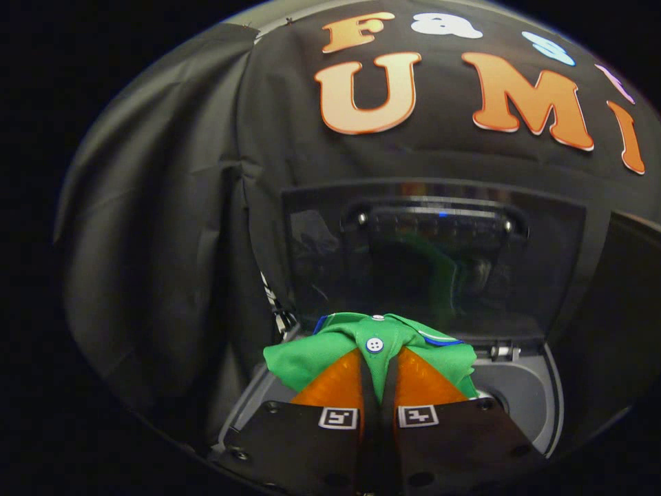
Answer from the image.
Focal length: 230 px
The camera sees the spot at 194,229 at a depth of 58.3 centimetres.
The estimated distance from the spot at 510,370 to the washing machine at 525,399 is 6.0 centimetres.
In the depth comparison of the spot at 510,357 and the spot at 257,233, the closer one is the spot at 510,357.
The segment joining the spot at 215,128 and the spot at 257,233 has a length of 45.3 centimetres.
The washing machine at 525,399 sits 13.5 centimetres from the camera.
